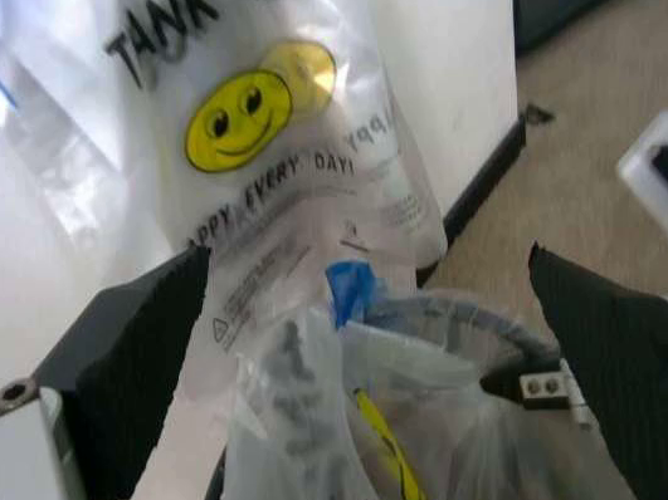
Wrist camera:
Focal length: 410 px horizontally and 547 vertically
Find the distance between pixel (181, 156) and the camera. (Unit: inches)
approx. 14.3 in
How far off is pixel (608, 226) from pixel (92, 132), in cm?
approx. 68.6 cm
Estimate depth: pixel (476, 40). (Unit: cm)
approx. 63.7 cm
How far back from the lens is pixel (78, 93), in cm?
approx. 26.3 cm
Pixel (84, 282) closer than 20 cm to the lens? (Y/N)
N
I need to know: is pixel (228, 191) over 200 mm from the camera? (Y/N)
Y
